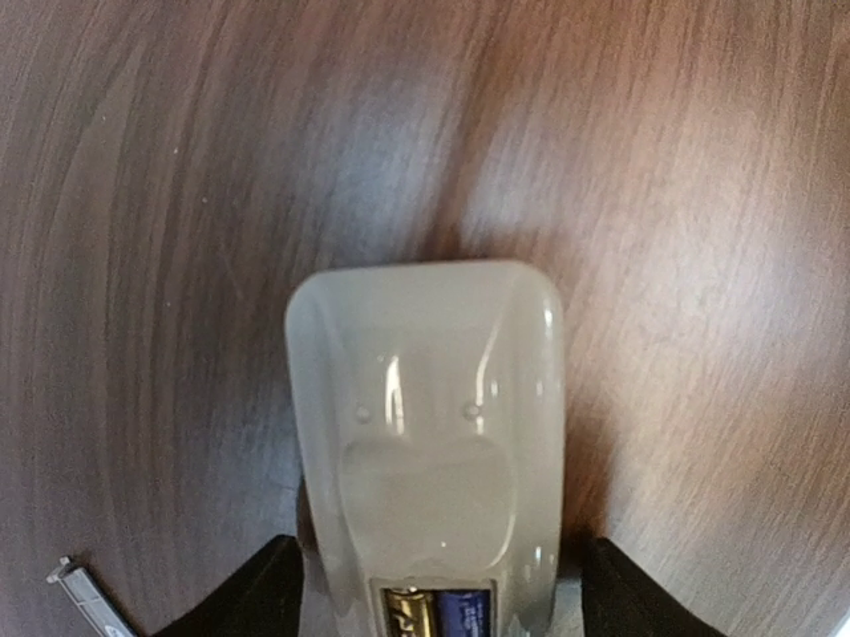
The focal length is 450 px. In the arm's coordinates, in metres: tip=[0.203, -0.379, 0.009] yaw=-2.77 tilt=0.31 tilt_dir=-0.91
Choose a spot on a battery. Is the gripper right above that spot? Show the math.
Battery: pixel (465, 615)
Spot straight below the gripper: (441, 563)
Error right in the picture ≈ 0.007 m
Error up in the picture ≈ 0.001 m
Picture right, in the arm's axes = (cos(yaw), sin(yaw)) = (cos(-2.77), sin(-2.77)) = (-0.932, -0.363)
Picture up, in the arm's axes = (-sin(yaw), cos(yaw)) = (0.363, -0.932)
Move = error right · picture right + error up · picture up = 0.007 · (-0.932, -0.363) + 0.001 · (0.363, -0.932) = (-0.006, -0.003) m
Goal = tip + move = (0.203, -0.379) + (-0.006, -0.003) = (0.197, -0.382) m
Length of the move = √((-0.006)² + (-0.003)²) = 0.007 m
Lined up (within 0.02 m)? 0.007 < 0.02, so yes
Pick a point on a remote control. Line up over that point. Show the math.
Remote control: pixel (426, 425)
Spot straight below the gripper: (441, 563)
Error right in the picture ≈ 0.000 m
Error up in the picture ≈ 0.041 m
Picture right, in the arm's axes = (cos(yaw), sin(yaw)) = (cos(-2.77), sin(-2.77)) = (-0.932, -0.363)
Picture up, in the arm's axes = (-sin(yaw), cos(yaw)) = (0.363, -0.932)
Move = error right · picture right + error up · picture up = 0.000 · (-0.932, -0.363) + 0.041 · (0.363, -0.932) = (0.015, -0.038) m
Goal = tip + move = (0.203, -0.379) + (0.015, -0.038) = (0.218, -0.417) m
Length of the move = √(0.015² + (-0.038)²) = 0.041 m
Already lined up (within 0.02 m)? 0.041 ≥ 0.02, so no
